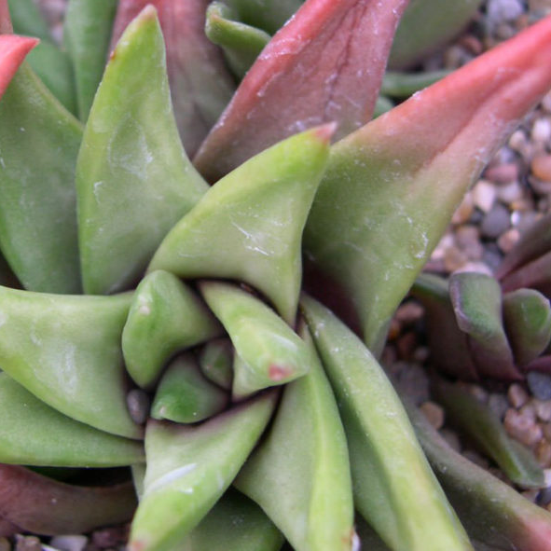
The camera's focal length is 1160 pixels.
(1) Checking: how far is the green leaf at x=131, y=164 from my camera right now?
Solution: Roughly 12 cm from the viewpoint.
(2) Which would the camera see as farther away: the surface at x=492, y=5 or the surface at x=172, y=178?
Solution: The more distant is the surface at x=492, y=5.
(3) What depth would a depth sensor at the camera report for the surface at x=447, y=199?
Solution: 11 cm, roughly.
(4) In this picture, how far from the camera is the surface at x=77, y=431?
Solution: Depth: 12 cm.
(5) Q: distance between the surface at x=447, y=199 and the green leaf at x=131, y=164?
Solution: Looks like 3 cm.
